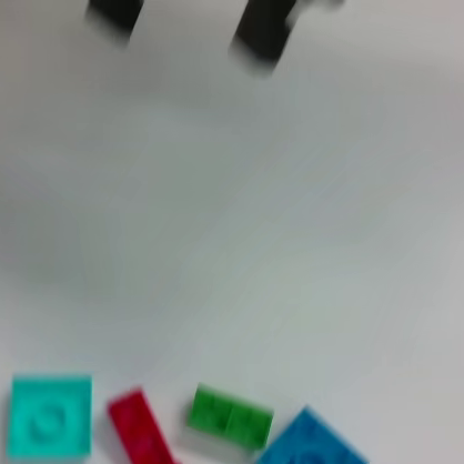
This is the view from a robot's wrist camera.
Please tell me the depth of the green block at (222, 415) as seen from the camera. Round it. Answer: 27 centimetres or so.
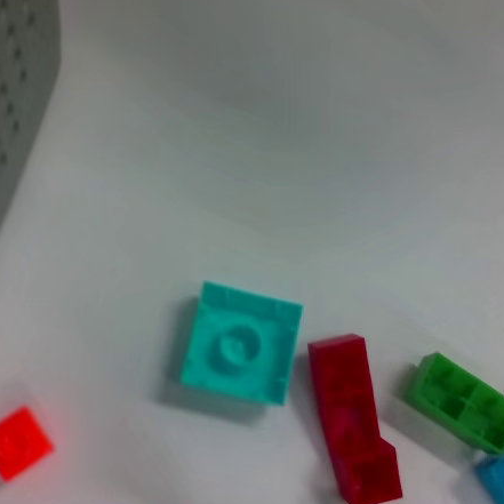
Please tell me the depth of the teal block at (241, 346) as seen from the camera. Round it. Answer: 21 centimetres or so.
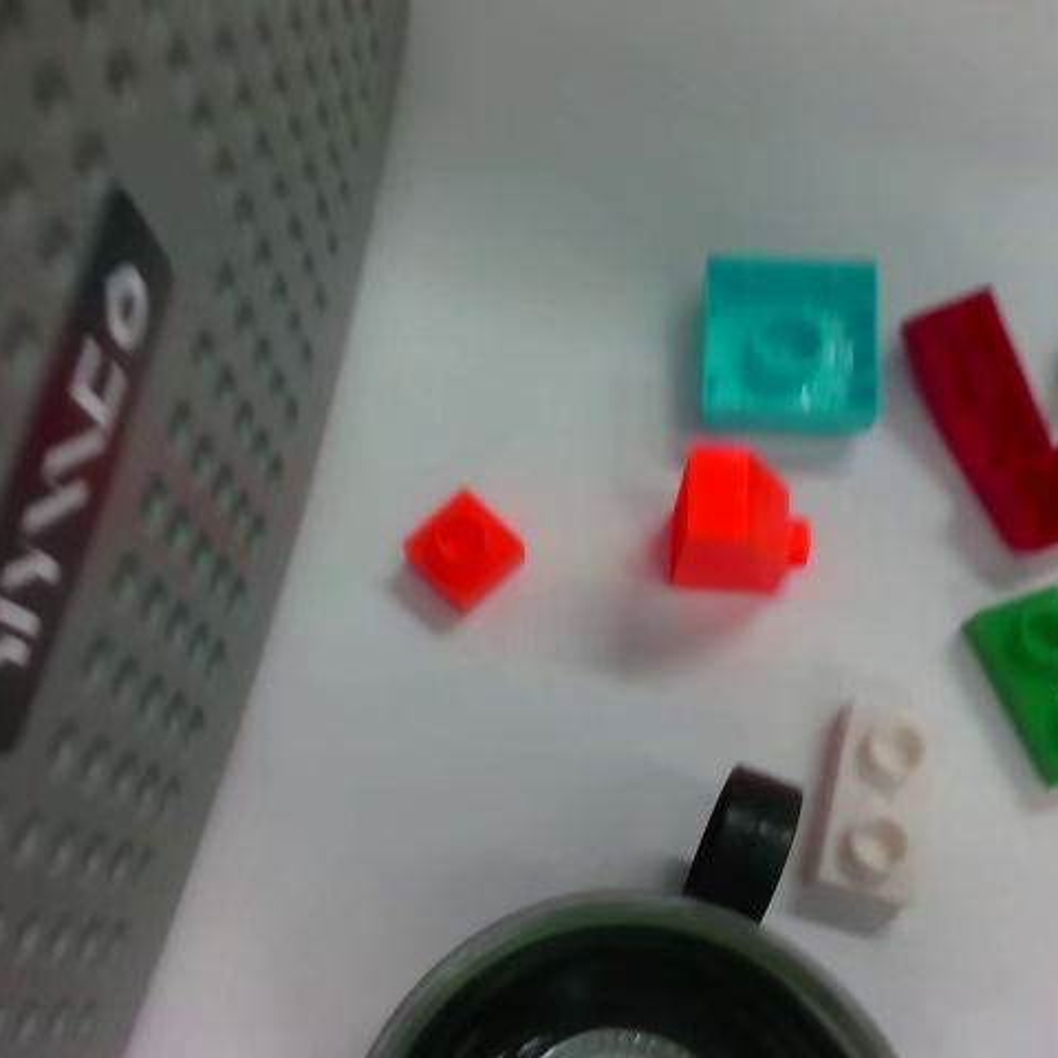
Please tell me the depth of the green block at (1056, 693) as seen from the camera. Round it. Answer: 22 centimetres or so.
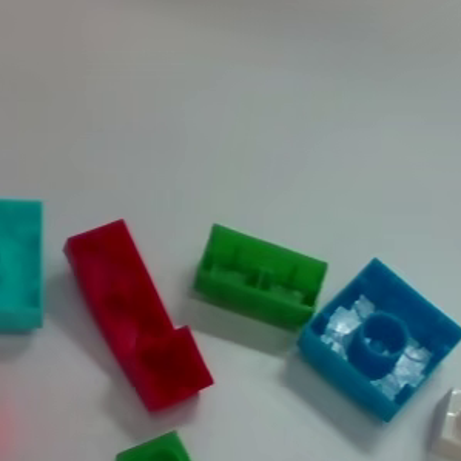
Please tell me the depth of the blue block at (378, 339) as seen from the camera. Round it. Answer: 24 centimetres or so.
